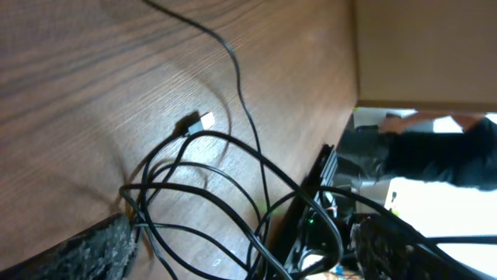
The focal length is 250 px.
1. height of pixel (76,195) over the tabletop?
0.0 inches
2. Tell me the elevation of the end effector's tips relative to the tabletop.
5.0 inches
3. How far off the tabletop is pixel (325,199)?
1.4 inches
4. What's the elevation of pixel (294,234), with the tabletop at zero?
0.8 inches
